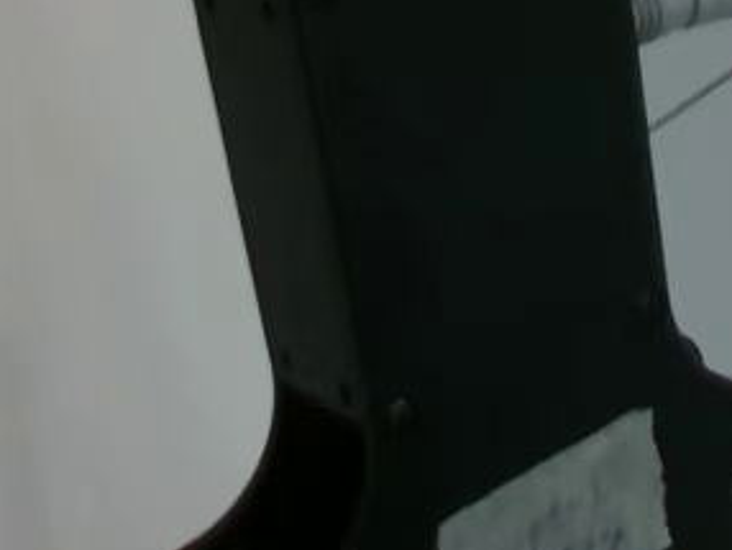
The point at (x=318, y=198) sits 139 millimetres from the camera.
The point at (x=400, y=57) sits 137 millimetres from the camera.
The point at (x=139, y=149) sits 321 millimetres from the camera.
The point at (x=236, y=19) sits 141 millimetres from the camera.
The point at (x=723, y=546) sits 172 millimetres from the camera.
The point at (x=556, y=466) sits 157 millimetres from the camera.
